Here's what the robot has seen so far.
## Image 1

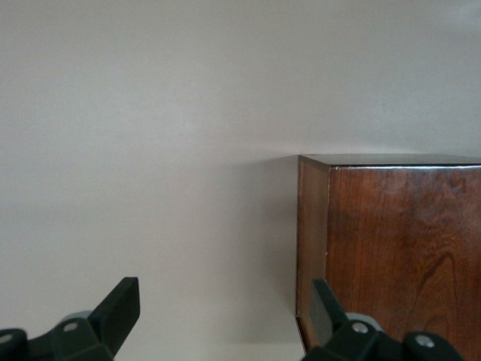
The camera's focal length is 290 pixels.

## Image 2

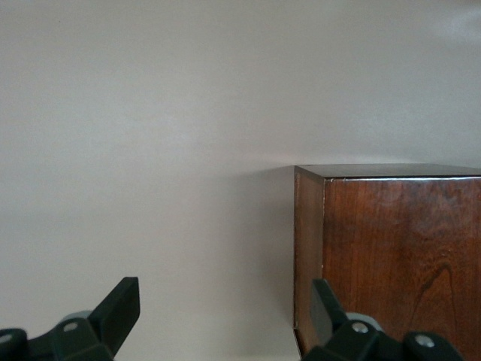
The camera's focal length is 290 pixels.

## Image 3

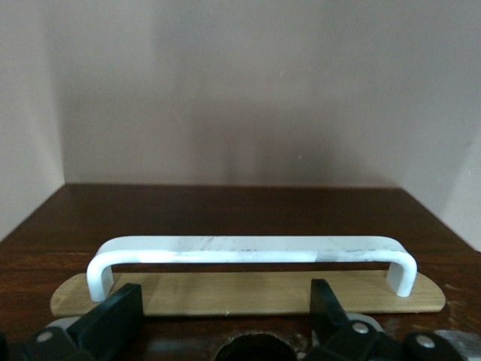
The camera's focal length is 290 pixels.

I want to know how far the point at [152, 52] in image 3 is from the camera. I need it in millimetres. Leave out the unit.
235
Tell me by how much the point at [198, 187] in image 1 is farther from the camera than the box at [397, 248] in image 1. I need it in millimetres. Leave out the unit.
206
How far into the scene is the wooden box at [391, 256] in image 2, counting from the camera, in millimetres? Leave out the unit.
370
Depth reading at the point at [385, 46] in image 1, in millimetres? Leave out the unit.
537
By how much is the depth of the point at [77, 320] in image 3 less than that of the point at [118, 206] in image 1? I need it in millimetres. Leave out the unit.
480
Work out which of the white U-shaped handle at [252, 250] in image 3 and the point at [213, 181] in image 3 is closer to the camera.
white U-shaped handle at [252, 250] in image 3
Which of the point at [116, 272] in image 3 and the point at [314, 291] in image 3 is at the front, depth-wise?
point at [314, 291] in image 3
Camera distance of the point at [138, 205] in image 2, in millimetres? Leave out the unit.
579
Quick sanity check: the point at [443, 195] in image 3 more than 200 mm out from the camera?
Yep
